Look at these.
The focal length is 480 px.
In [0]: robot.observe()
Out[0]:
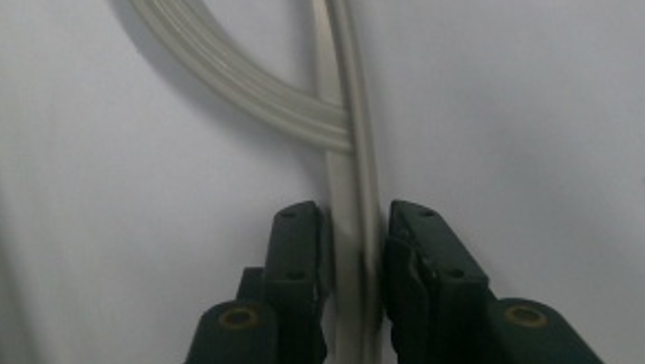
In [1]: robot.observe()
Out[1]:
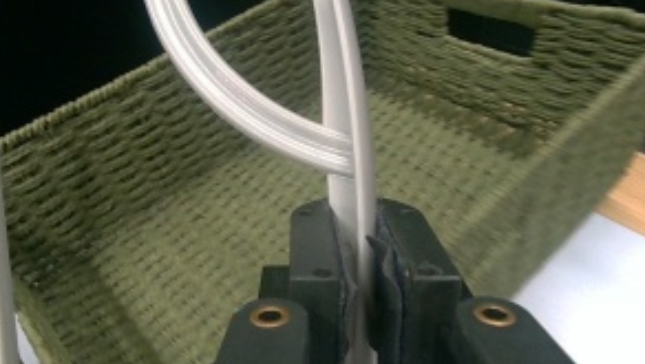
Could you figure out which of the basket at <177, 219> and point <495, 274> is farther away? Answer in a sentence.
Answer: Out of the basket at <177, 219> and point <495, 274>, the one further from the camera is the basket at <177, 219>.
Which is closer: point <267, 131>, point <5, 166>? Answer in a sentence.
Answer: Out of point <267, 131> and point <5, 166>, closest to the camera is point <267, 131>.
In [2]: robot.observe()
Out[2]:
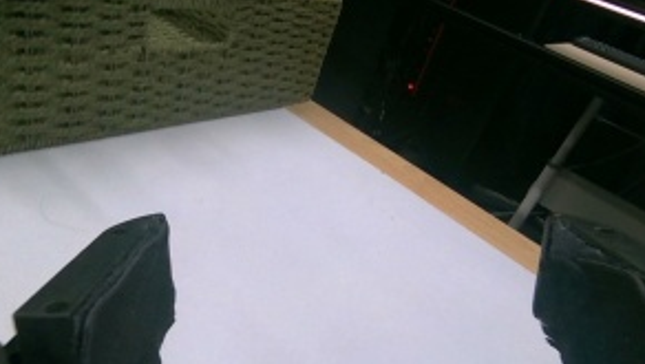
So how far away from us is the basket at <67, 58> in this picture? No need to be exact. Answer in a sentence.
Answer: From the viewpoint of this photo, the basket at <67, 58> is 317 mm away.
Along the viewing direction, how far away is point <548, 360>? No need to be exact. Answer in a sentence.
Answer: Measured from the camera, point <548, 360> is 313 mm away.
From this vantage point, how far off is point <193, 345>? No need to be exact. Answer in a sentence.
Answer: The scene depth at point <193, 345> is 236 mm.
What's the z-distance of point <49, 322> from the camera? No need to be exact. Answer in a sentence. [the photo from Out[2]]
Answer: The depth of point <49, 322> is 60 mm.
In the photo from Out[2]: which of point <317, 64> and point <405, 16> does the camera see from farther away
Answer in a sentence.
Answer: Of point <317, 64> and point <405, 16>, the one farther from the camera is point <405, 16>.
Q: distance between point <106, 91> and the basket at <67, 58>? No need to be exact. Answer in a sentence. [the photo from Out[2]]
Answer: From point <106, 91> to the basket at <67, 58> it is 39 mm.
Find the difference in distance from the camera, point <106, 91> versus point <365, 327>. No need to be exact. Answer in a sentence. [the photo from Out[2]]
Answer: The camera's distance to point <106, 91> is greater than its distance to point <365, 327> by 66 mm.
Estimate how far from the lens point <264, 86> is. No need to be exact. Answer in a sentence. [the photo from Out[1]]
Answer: From the lens, point <264, 86> is about 421 mm away.
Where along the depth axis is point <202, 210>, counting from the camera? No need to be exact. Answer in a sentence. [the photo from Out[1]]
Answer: The range from the camera to point <202, 210> is 390 mm.
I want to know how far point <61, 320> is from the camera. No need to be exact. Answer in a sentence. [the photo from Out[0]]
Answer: The distance between the lens and point <61, 320> is 102 mm.
